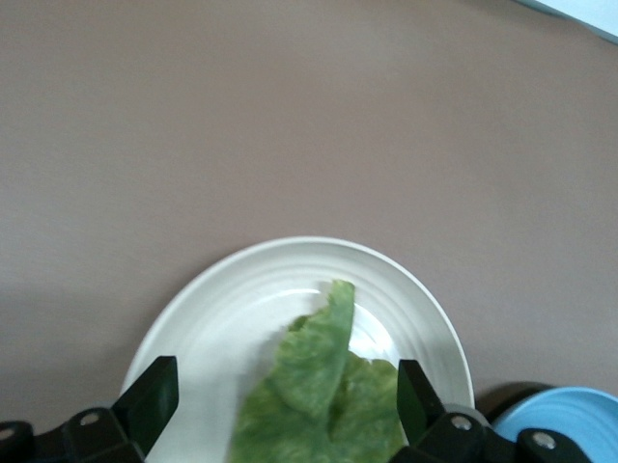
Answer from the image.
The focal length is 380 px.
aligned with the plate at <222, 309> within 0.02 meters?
no
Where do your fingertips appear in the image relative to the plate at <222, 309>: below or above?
below
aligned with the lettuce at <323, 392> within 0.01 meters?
no
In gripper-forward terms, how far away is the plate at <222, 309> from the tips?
4.2 centimeters
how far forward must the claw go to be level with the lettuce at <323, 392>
3.1 centimeters
